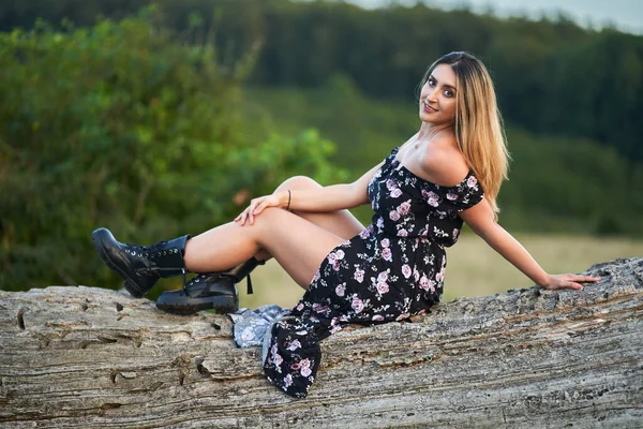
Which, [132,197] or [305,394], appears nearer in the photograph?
[305,394]

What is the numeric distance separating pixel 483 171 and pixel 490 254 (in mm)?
13433

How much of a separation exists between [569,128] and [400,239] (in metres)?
14.0

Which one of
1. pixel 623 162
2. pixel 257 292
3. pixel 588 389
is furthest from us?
pixel 623 162

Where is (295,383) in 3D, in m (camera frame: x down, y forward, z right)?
(0.72, 3.19, -0.11)

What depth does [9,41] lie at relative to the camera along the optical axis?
23.3ft

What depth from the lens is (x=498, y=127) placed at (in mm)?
3375

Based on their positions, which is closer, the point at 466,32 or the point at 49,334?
the point at 49,334

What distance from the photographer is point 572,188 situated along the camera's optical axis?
1770cm

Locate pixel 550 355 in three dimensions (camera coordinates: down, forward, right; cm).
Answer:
(60, 318, 97)

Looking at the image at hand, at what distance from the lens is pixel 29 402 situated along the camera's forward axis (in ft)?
10.8

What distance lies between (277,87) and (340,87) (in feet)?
5.54

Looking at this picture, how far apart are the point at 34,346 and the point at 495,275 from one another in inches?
470

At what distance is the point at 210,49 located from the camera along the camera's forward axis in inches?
353

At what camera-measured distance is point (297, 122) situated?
58.2 feet

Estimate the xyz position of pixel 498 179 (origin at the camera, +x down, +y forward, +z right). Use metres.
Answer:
(-0.16, 3.42, 0.81)

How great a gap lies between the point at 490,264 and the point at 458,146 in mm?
12310

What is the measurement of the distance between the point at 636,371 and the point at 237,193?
5679 mm

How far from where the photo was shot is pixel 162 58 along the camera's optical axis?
821cm

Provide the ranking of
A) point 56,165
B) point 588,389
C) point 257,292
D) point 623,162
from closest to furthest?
1. point 588,389
2. point 56,165
3. point 257,292
4. point 623,162

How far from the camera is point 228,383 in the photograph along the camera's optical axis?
328cm

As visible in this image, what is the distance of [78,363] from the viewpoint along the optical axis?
333cm

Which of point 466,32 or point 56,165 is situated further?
point 466,32
